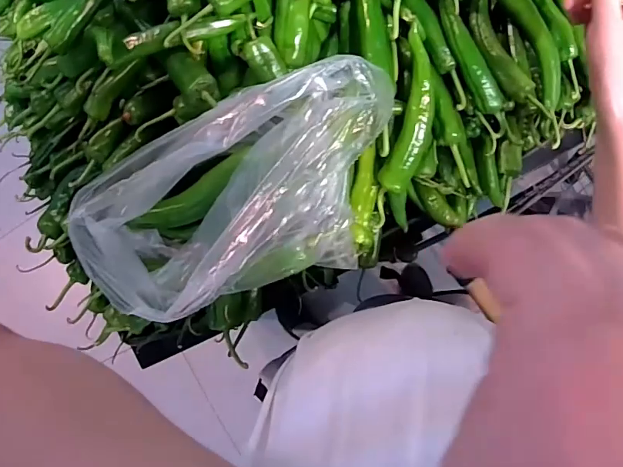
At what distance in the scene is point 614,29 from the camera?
27.5cm

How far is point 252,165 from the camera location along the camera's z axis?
14.79 inches

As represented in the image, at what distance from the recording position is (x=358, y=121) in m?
0.333

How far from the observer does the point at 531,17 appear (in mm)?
466

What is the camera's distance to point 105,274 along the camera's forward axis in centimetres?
30.0

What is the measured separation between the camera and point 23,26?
1.534 feet

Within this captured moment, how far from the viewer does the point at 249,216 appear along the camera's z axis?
0.333m
